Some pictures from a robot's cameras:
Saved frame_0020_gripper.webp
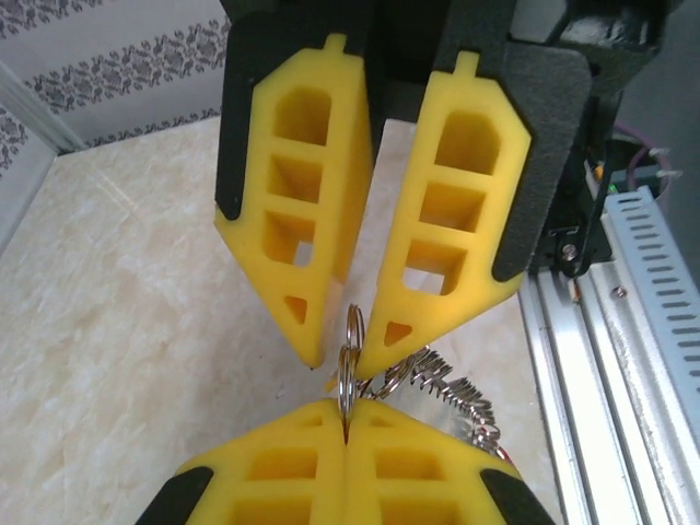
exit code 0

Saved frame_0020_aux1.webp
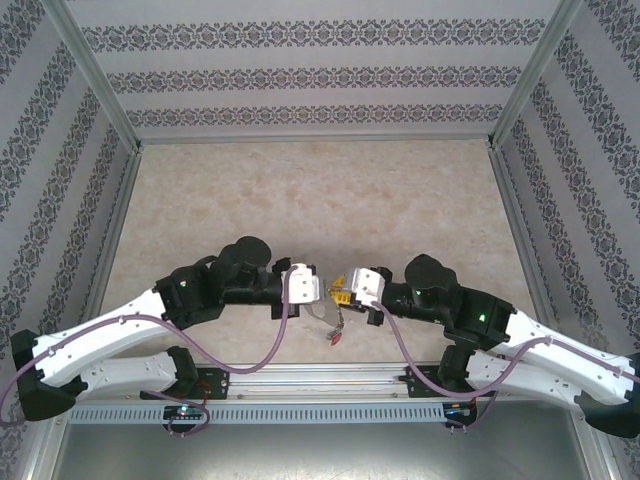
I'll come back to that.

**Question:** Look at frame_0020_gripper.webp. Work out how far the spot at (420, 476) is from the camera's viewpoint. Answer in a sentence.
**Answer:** It's roughly 0.075 meters from the lens.

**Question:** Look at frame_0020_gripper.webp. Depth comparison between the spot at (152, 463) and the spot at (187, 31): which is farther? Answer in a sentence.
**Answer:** The spot at (187, 31) is further.

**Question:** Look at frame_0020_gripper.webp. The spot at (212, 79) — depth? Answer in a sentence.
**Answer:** The depth is 0.697 meters.

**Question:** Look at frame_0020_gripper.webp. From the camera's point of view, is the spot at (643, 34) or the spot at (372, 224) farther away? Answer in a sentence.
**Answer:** The spot at (372, 224), it's more distant.

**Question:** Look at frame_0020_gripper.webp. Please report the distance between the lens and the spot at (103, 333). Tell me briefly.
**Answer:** Somewhere near 0.494 meters.

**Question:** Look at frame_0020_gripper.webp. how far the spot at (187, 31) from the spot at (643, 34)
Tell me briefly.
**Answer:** ~0.684 meters

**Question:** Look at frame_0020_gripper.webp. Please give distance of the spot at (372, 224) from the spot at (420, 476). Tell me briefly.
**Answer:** Looks like 0.397 meters.

